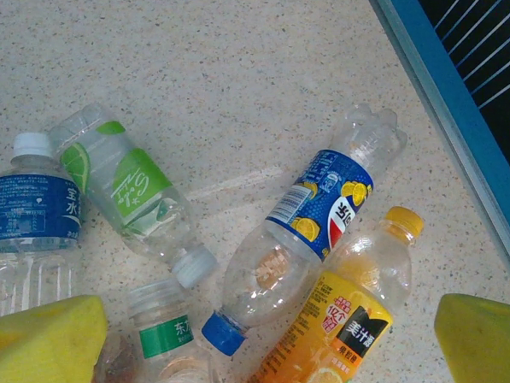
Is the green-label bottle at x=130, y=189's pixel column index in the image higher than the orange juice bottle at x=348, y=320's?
no
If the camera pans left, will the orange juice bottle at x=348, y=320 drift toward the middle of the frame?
no
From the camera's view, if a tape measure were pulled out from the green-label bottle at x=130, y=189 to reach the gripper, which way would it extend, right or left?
right
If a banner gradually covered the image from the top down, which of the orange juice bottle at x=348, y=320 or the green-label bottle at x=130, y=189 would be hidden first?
the green-label bottle
